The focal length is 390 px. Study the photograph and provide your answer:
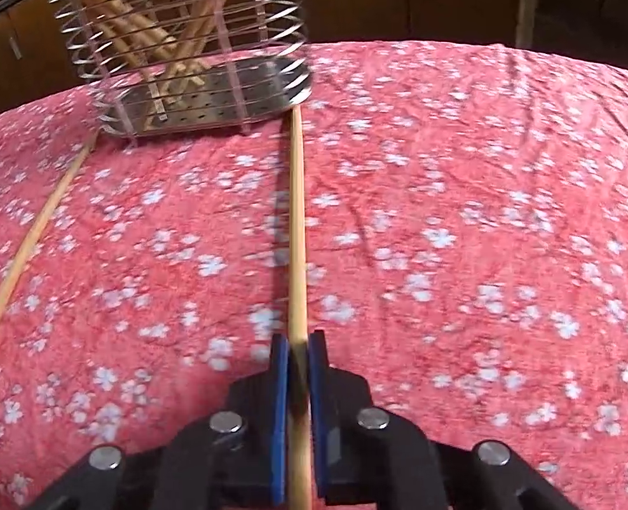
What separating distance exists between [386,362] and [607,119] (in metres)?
0.256

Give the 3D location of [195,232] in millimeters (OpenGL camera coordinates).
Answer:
(-54, 10, -174)

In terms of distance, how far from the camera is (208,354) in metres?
0.136

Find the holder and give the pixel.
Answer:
(274, 26)

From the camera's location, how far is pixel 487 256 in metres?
0.152

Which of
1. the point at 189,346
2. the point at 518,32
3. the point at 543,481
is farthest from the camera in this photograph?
the point at 518,32

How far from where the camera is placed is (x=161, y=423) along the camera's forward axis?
0.391ft

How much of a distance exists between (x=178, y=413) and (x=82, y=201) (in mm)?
146

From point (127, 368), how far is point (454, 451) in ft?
0.386

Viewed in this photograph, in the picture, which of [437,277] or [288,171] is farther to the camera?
[288,171]

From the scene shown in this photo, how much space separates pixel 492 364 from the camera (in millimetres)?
123

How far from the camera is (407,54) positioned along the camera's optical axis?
27.9 centimetres

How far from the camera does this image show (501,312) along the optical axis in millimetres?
136

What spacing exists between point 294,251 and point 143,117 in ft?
0.482

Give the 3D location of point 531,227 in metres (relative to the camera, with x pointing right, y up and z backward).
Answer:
(0.100, 0.012, -0.160)

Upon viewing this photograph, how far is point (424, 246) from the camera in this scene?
159 millimetres

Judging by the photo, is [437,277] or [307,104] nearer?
[437,277]

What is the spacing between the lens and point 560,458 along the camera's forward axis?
0.321 feet
